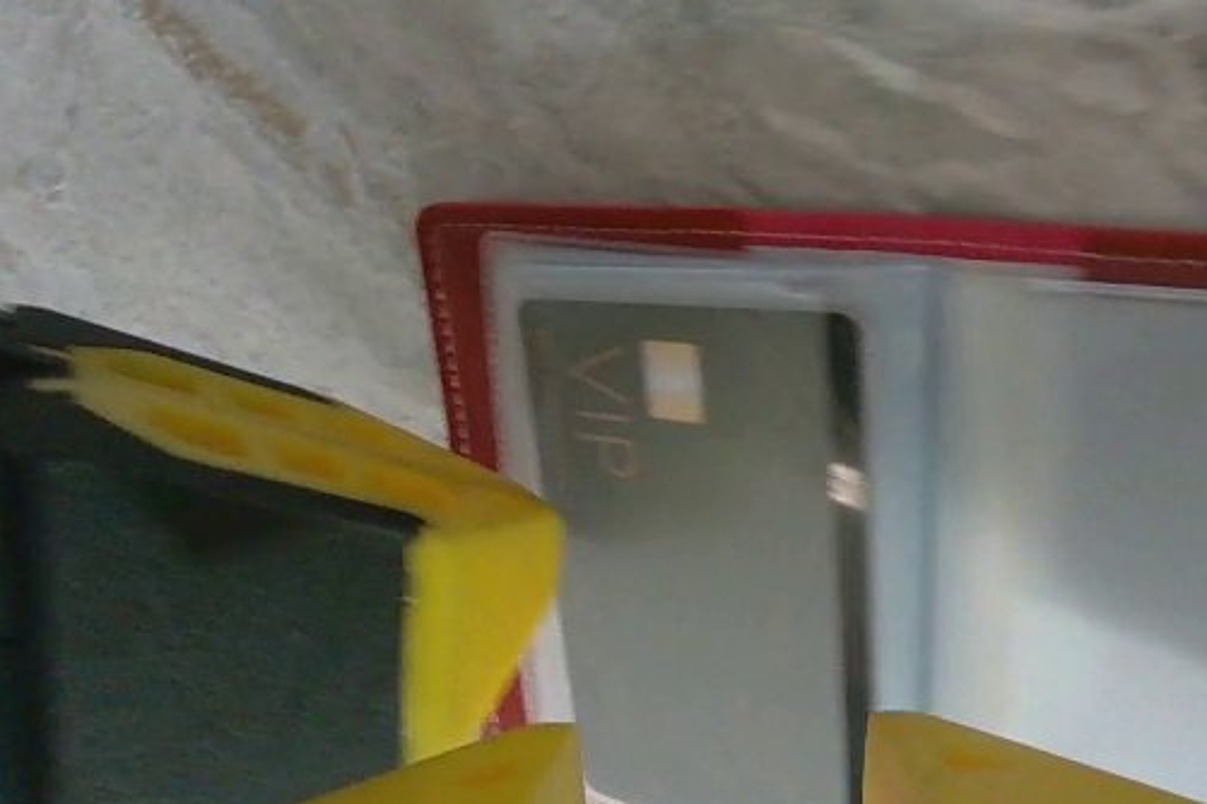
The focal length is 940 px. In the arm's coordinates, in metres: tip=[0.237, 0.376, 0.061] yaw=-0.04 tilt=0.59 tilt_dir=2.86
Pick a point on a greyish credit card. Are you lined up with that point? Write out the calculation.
Greyish credit card: pixel (702, 465)
Going straight down, the gripper lands at: (874, 605)
Gap right in the image ≈ -0.027 m
Gap up in the image ≈ 0.015 m
Image right, in the arm's axes = (cos(yaw), sin(yaw)) = (cos(-0.04), sin(-0.04)) = (0.999, -0.040)
Image up, in the arm's axes = (-sin(yaw), cos(yaw)) = (0.040, 0.999)
Move = gap right · image right + gap up · image up = -0.027 · (0.999, -0.040) + 0.015 · (0.040, 0.999) = (-0.026, 0.016) m
Goal = tip + move = (0.237, 0.376) + (-0.026, 0.016) = (0.211, 0.392) m
Distance to move = √((-0.026)² + 0.016²) = 0.031 m
Lined up (within 0.02 m)? 0.031 ≥ 0.02, so no
